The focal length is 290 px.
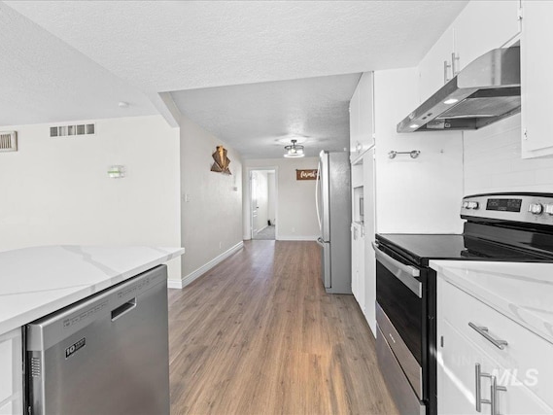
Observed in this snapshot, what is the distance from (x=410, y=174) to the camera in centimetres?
220

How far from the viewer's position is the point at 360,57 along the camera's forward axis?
7.09 feet

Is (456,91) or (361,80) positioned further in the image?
(361,80)

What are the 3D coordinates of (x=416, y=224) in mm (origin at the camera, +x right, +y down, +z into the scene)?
(1050, 125, 2193)

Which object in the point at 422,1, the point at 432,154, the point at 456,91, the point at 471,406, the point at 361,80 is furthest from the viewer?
the point at 361,80

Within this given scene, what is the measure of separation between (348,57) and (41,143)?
446 centimetres

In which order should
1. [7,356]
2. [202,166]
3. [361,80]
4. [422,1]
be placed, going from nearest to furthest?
[7,356] < [422,1] < [361,80] < [202,166]

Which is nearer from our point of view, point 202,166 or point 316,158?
point 202,166

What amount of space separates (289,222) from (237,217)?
1896mm

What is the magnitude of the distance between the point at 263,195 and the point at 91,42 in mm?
9914

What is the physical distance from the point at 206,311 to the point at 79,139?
313cm

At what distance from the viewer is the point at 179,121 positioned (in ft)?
12.4

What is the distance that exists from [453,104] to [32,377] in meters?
1.91

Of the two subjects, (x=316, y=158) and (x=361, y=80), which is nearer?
(x=361, y=80)

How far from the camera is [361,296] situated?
109 inches

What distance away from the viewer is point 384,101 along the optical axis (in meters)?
2.28

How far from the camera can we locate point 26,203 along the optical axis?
413cm

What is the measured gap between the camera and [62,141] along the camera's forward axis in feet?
13.2

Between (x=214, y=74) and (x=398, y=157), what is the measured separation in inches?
65.6

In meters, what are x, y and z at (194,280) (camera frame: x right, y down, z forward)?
(-1.20, 1.07, 4.14)

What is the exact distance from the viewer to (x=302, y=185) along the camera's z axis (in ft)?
26.5

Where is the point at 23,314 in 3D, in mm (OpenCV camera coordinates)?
(-590, 249, 644)

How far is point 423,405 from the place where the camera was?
1.26 meters
